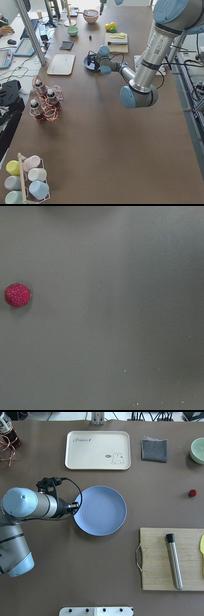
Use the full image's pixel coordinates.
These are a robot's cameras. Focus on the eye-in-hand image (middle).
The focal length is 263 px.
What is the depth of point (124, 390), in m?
0.309
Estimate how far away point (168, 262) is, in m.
0.336
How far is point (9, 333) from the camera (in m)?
0.347
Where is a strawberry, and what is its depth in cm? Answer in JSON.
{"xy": [18, 295], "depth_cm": 33.1}
